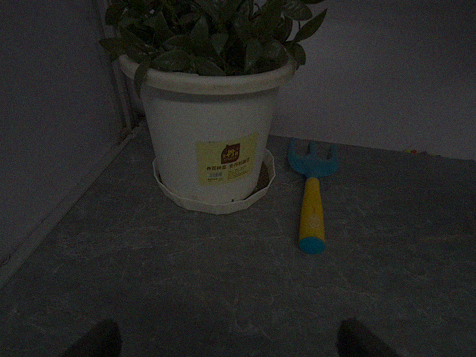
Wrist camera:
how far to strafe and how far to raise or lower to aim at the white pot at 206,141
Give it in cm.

2 centimetres to the left, 4 centimetres up

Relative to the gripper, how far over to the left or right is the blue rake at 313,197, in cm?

11 centimetres to the right

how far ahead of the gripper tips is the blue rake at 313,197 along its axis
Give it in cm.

18 centimetres

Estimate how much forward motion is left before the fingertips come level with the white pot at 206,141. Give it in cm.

15 centimetres

